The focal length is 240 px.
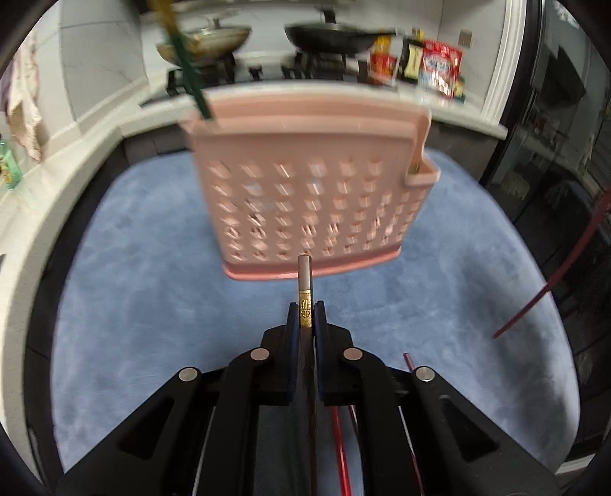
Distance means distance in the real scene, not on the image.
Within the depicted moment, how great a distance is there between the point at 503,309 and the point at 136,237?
1.480ft

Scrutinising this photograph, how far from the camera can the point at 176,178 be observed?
302 mm

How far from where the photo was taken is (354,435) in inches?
5.11

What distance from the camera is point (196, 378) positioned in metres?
0.060

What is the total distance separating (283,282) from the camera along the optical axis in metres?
0.211

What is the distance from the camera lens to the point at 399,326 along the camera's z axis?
190 mm

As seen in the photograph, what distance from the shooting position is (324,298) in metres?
0.204

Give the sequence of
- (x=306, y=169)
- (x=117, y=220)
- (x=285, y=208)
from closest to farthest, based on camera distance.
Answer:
1. (x=306, y=169)
2. (x=285, y=208)
3. (x=117, y=220)

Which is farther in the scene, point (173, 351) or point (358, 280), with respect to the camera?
point (358, 280)

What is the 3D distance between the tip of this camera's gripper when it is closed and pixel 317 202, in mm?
69

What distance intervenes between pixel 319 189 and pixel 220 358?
0.146m

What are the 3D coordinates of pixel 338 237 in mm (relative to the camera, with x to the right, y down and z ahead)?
(26, -9, 187)

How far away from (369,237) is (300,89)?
441 mm

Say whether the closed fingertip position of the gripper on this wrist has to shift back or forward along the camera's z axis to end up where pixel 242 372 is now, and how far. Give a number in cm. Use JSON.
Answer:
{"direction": "back", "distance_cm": 6.6}

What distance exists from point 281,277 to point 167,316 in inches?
4.43

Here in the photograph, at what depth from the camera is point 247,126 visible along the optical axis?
0.339 ft

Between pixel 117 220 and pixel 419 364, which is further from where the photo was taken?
pixel 117 220

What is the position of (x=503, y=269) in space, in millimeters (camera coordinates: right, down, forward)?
(273, 30, 239)

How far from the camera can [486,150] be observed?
27.35 inches

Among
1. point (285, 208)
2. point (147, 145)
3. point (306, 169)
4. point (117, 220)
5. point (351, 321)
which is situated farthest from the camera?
point (147, 145)

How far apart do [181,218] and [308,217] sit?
17.5 centimetres

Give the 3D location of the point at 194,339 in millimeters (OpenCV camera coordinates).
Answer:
(-92, 76, 168)

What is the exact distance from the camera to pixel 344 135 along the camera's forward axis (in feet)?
0.378

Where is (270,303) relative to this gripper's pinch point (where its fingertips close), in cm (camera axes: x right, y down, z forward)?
(-3.1, 1.3, 6.7)

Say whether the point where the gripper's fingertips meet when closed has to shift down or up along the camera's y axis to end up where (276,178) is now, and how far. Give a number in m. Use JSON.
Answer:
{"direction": "up", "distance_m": 0.075}

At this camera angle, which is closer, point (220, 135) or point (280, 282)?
point (220, 135)

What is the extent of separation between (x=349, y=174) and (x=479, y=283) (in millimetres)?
218
